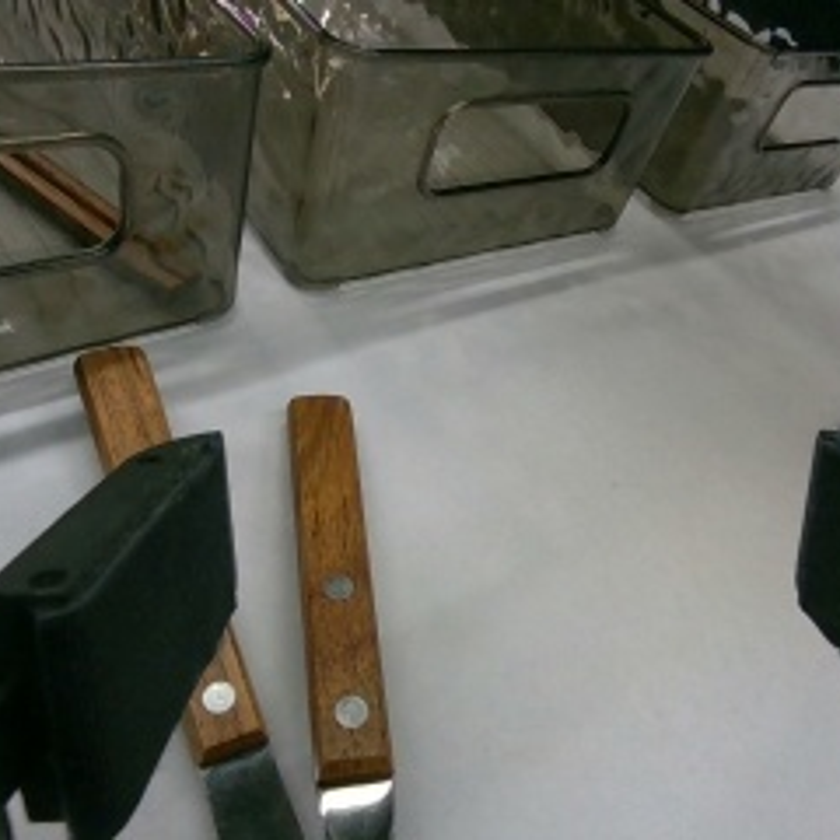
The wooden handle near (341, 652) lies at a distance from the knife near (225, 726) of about 0.024m.
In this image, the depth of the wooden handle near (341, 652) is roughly 0.142m.
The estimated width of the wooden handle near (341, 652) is 0.013m.
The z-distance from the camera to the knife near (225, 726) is 0.137m.
